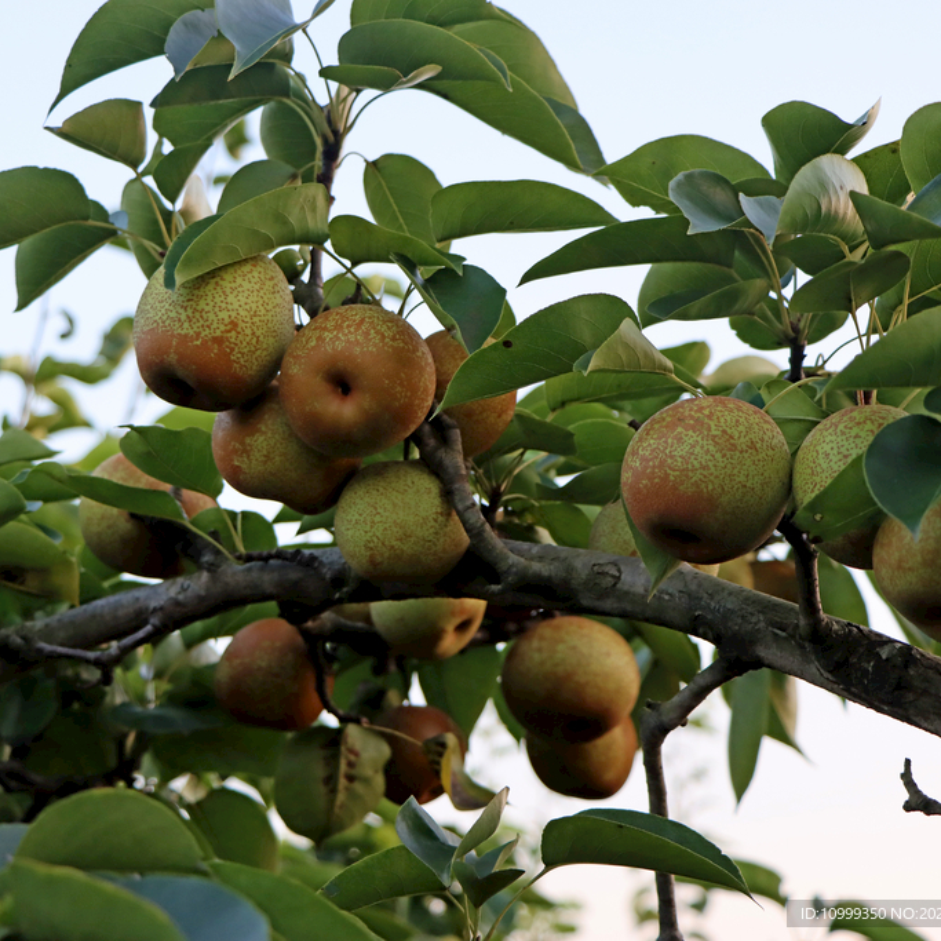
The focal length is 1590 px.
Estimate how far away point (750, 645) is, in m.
0.668
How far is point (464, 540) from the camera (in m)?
0.739
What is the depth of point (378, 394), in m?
0.685
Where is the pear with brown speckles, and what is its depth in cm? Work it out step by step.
Pixel: (707, 478)
Edges: (634, 521), (783, 434)
Size in pixels = sqrt((783 - 634)^2 + (521 - 434)^2) = 173 px
Actual size ≈ 6.8 cm
Depth = focal length * actual size / size in pixels = 1590 * 6.8 / 173 = 62.5 cm
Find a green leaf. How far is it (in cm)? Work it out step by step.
Pixel: (634, 247)
Edges: (521, 276), (733, 236)
Size in pixels = sqrt((733 - 521)^2 + (276 - 236)^2) = 216 px
Actual size ≈ 8.9 cm
Depth = focal length * actual size / size in pixels = 1590 * 8.9 / 216 = 65.5 cm
